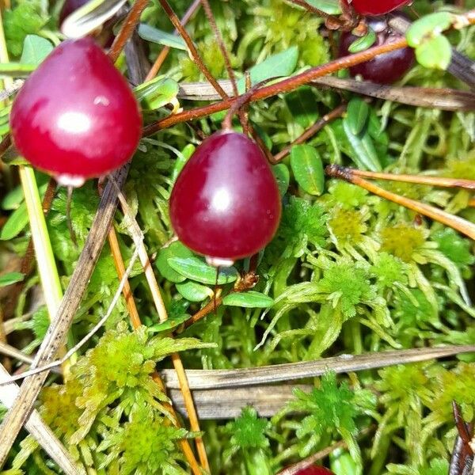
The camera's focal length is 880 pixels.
I'd like the distance from the camera to the red cranberry berry at (75, 114).
roughly 2.8 inches
I'd like the distance from the camera to the green leaf at (202, 271).
roughly 3.5 inches
Set the gripper width for the red cranberry berry at (75, 114): how wide is it?
roughly 0.5 inches
Checking: how far is the green leaf at (202, 271) from the red cranberry berry at (75, 114)?
roughly 1.0 inches
